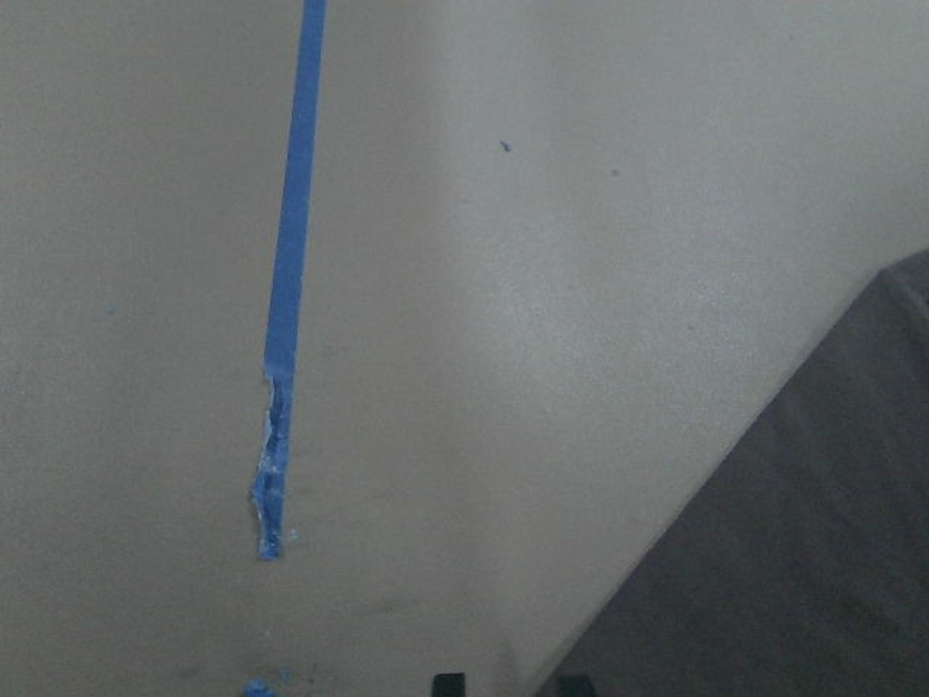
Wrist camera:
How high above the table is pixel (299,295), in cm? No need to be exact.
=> 0
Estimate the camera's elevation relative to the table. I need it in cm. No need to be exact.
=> 19
